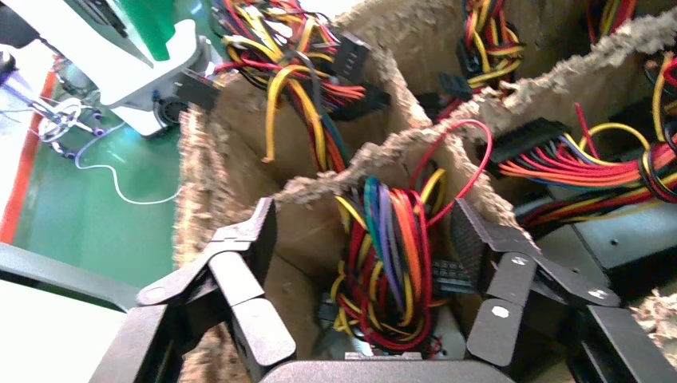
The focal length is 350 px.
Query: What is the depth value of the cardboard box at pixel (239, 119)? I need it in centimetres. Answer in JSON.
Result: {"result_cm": 22.3}
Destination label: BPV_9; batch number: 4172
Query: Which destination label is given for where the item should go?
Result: The destination label is BPV_9.
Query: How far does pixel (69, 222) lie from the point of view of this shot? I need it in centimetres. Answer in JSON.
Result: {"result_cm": 161.5}
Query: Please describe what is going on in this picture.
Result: A gripper is positioned over an open, worn cardboard box split into compartments. The compartments hold bundles of multicoloured cables with dark connectors, and some metal casings are visible beneath them. To the left is a green surface with a white device and a thin white cable on it.
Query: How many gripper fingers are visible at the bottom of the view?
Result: There are two gripper fingers.
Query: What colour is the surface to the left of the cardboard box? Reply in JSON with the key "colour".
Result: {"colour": "green"}
